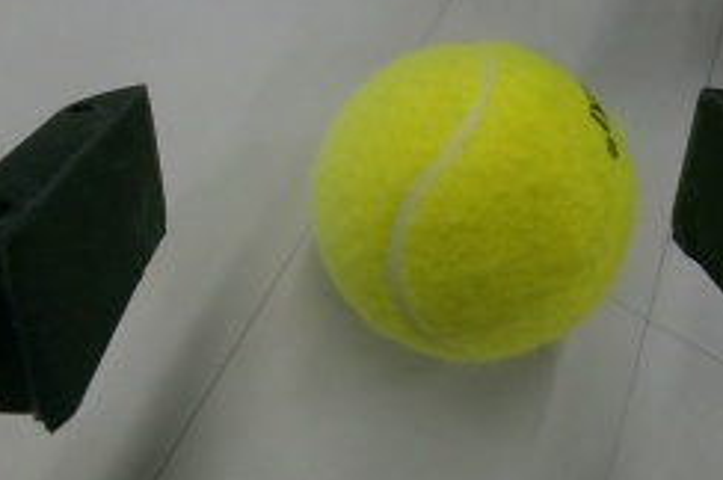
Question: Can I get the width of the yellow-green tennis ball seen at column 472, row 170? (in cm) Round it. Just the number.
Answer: 6

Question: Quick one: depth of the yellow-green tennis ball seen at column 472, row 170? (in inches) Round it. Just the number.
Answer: 4

